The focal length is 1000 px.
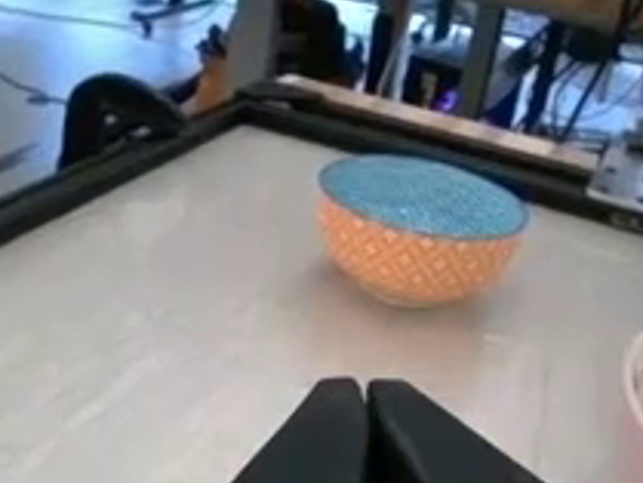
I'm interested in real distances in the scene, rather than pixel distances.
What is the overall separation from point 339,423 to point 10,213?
52.5cm

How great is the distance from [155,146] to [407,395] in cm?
64.8

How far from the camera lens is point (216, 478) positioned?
41.4cm

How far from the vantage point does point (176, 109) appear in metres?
0.727

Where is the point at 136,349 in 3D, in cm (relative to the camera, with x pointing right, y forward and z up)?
(-9.4, 49.8, -5.4)

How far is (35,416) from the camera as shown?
0.429m

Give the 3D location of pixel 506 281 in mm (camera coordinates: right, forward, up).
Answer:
(119, 655, -26)

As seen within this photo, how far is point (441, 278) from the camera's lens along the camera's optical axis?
0.570m

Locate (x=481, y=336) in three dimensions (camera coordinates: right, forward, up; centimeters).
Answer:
(9.1, 57.8, -5.5)

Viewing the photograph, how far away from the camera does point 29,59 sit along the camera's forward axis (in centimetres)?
340.1

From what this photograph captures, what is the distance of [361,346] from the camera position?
1.786 feet

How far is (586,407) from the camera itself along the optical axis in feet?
1.720

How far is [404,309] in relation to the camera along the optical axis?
59.4 cm

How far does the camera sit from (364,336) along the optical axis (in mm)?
557

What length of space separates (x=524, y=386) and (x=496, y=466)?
46.1 centimetres

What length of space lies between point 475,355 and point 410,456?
1.573 feet
